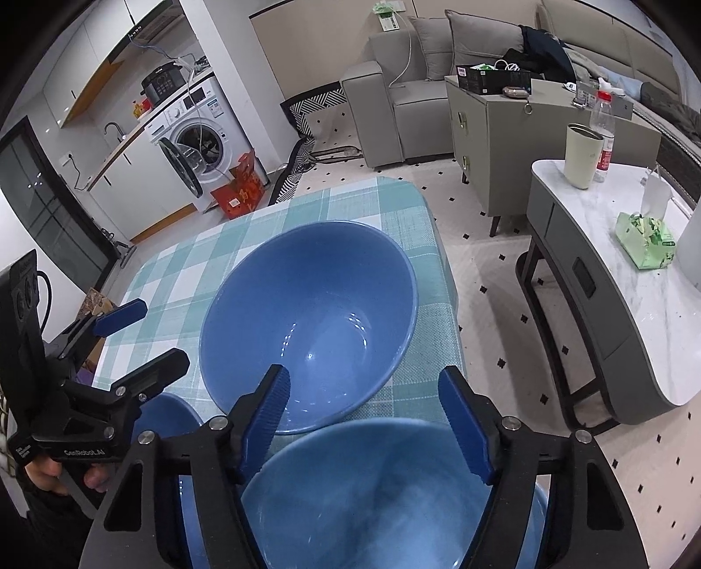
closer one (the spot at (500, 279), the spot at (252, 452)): The spot at (252, 452)
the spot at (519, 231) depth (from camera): 814 mm
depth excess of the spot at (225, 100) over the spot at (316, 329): 785 mm
